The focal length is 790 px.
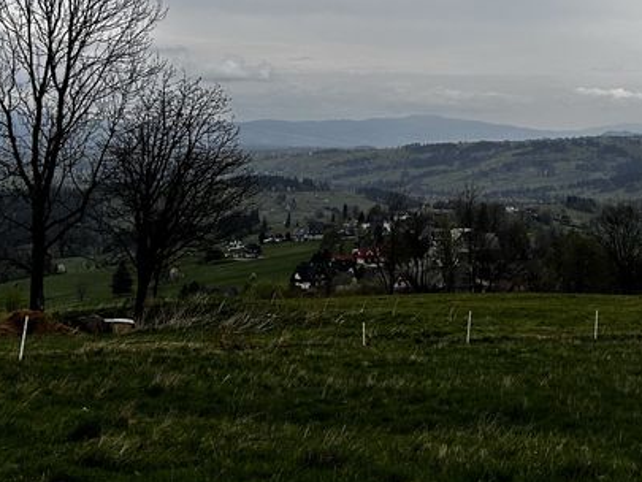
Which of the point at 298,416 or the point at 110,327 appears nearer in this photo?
the point at 298,416

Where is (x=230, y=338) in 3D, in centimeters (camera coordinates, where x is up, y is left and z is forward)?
(-297, 259, 2739)

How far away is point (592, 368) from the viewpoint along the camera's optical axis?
68.0ft

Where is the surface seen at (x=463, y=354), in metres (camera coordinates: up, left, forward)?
(-3.33, -4.31, 23.75)

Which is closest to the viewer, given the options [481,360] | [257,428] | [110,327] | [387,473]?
[387,473]

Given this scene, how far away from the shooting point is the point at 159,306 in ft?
141

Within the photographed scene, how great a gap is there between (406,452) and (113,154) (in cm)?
3175

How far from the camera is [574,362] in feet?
72.7

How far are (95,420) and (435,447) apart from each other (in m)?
5.45

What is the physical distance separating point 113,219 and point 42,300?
6962 mm

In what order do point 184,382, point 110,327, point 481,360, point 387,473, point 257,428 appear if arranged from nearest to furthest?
point 387,473 → point 257,428 → point 184,382 → point 481,360 → point 110,327

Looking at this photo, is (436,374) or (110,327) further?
(110,327)

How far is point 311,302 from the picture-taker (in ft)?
185

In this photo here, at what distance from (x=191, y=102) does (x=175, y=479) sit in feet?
118

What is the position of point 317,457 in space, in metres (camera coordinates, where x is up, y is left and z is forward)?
(-2.86, -0.08, 11.58)

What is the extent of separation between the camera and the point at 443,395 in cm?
1677

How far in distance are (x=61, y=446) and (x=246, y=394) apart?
178 inches

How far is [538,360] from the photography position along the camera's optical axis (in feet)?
73.9

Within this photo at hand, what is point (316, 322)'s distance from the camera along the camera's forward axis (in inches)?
1578

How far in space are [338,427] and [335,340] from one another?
585 inches

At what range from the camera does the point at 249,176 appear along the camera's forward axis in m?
51.1

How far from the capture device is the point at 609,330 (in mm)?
36516

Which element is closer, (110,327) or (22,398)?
(22,398)
